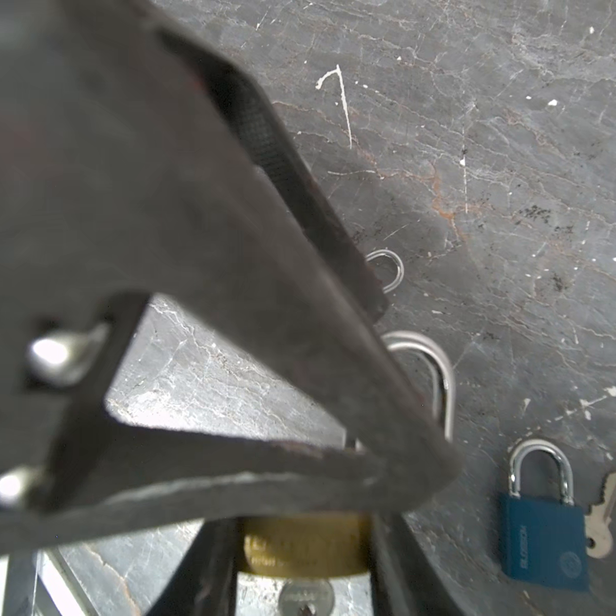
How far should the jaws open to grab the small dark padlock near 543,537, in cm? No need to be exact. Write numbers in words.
Four centimetres.
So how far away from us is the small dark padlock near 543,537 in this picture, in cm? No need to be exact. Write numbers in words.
Seventeen centimetres.
